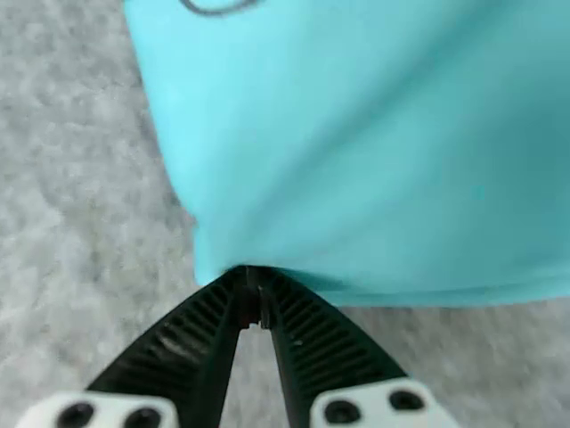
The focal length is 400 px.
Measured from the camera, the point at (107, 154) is 12.5 cm away.
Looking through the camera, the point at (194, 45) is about 11.1 cm away.
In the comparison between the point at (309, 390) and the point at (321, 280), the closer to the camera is the point at (309, 390).
